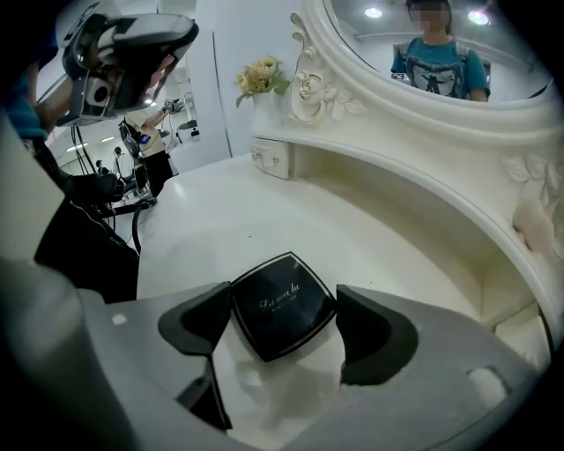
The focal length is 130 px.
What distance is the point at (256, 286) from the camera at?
9.6 centimeters
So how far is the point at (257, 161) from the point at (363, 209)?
25.7 centimeters
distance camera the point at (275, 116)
36.5 centimeters
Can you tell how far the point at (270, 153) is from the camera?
25.5 centimeters
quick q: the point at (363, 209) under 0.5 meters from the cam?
yep
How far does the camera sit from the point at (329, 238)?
15.4 centimeters
